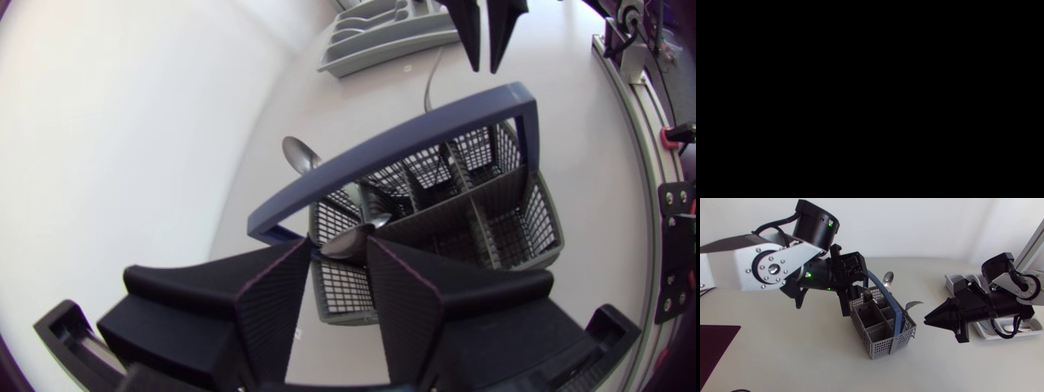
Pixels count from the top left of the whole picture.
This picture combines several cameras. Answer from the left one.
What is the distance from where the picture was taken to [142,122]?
0.47 metres

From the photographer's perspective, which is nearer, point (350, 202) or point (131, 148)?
point (350, 202)

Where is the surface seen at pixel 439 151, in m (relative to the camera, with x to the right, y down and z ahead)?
(0.104, -0.027, 0.234)

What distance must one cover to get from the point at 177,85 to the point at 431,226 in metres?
0.68

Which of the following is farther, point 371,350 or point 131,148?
point 131,148

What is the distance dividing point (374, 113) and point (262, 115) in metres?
0.44

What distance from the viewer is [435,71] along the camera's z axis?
0.41 metres

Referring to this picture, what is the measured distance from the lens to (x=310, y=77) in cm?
66.9

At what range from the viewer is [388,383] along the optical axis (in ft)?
0.74

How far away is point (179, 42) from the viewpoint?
0.53 metres

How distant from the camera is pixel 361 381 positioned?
0.25m

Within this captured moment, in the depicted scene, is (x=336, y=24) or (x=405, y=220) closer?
(x=405, y=220)

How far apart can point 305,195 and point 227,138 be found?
2.037 feet

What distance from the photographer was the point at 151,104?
47.9 cm

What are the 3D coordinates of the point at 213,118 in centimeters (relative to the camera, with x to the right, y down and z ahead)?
(-35.8, -17.1, 63.3)

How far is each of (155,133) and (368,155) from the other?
2.011ft

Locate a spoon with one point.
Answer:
[354, 236]

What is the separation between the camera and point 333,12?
1.11 m
